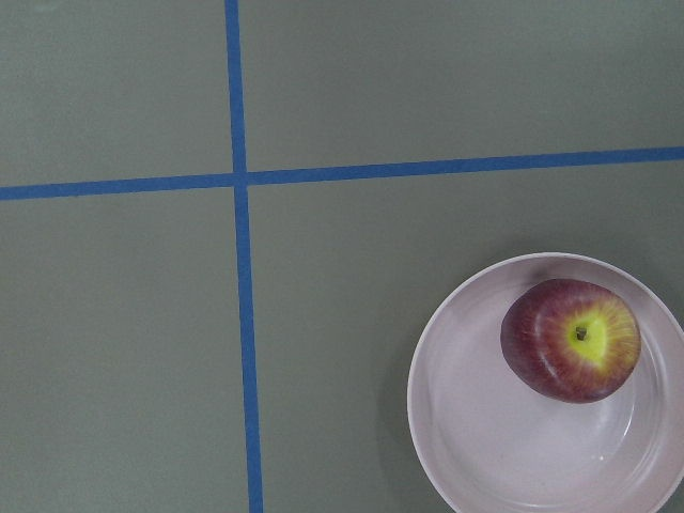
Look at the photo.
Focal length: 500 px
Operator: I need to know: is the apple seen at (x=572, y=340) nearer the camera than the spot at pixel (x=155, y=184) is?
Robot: yes
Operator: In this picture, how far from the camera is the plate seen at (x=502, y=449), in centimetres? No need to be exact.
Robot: 35 cm
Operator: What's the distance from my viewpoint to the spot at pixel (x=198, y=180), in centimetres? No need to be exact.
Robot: 38 cm
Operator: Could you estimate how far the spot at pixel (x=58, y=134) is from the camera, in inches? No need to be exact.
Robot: 15 in
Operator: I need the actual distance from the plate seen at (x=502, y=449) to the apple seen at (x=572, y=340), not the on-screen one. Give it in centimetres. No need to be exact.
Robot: 11 cm
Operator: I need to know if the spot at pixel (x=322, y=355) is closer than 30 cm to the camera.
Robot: no
